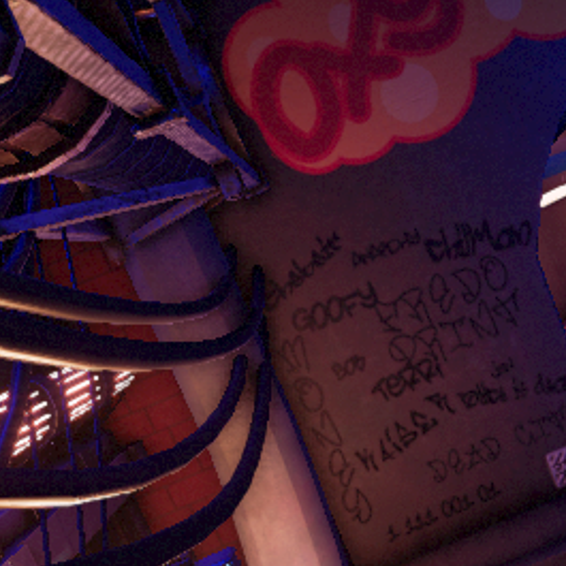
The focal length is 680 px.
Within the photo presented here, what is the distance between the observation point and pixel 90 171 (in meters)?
6.24

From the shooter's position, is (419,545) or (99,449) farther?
(419,545)

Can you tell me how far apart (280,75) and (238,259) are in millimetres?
2810

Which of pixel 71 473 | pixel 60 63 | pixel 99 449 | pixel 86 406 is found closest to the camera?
pixel 60 63

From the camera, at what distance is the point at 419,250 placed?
1046 cm

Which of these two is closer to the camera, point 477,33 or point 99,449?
point 99,449

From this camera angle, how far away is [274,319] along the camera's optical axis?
35.2ft

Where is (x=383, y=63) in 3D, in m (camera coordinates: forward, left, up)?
(10.41, -1.59, 3.29)

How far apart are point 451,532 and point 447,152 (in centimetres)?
608

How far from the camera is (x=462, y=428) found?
10508 mm

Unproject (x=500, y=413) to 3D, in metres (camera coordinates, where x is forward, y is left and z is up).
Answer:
(10.44, -3.53, -2.10)

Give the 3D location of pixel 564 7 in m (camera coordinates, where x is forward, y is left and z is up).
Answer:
(10.09, -4.34, 4.20)

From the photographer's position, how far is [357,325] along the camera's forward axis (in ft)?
34.8

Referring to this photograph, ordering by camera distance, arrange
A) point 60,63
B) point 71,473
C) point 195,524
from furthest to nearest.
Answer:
point 195,524 > point 71,473 > point 60,63

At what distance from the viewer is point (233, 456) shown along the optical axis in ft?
30.0

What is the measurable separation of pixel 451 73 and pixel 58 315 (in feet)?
26.4

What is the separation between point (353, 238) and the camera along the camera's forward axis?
10.6 metres

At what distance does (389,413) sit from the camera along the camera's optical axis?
10612 millimetres

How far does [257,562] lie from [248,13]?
7745 mm

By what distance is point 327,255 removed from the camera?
1061 cm

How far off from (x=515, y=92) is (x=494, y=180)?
1.37 meters

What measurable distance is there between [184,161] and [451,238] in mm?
4494

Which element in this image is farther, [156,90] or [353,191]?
[353,191]
